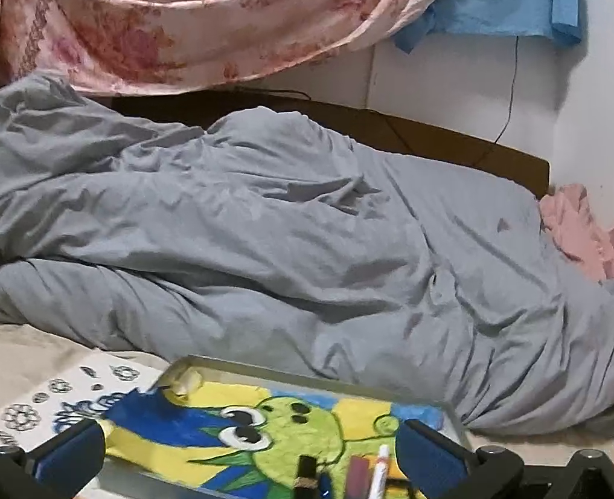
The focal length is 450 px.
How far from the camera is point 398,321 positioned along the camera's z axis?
1.924 feet

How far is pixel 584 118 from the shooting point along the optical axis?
1.332 m

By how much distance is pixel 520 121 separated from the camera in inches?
57.13

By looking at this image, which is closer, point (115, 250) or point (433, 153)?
point (115, 250)

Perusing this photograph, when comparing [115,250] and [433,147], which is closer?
[115,250]

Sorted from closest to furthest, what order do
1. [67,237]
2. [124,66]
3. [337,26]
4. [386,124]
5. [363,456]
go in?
[363,456] → [67,237] → [124,66] → [337,26] → [386,124]

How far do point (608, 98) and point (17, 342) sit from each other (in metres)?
1.707

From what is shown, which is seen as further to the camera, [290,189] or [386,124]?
[386,124]

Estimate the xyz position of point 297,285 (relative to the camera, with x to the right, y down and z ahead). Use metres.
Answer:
(-0.013, 0.048, 0.609)

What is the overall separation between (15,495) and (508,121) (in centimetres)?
166.1

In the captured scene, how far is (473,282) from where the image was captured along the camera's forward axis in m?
0.681

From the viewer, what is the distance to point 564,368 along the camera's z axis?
0.519m

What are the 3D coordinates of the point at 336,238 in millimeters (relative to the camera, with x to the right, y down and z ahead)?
(43, -16, 663)

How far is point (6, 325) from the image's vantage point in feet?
1.965

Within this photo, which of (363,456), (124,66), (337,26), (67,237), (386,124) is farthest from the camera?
(386,124)

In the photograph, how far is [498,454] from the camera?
0.297 ft

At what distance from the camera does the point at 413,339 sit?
0.575 meters

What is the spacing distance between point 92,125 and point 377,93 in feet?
3.119

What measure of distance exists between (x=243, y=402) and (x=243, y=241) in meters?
0.221

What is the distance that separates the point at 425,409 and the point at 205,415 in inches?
10.88

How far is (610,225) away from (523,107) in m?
0.530

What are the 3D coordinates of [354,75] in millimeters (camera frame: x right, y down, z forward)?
(168, -580, 1421)

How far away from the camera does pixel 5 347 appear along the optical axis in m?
0.521
